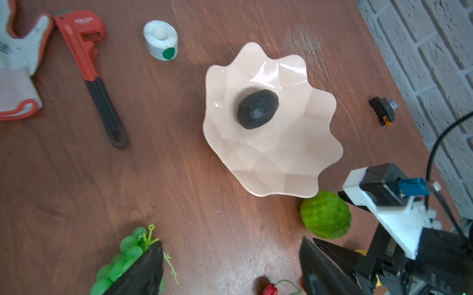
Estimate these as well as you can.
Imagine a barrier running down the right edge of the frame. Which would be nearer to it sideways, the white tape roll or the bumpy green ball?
The bumpy green ball.
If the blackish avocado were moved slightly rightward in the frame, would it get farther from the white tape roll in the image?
Yes.
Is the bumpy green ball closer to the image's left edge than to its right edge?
No.
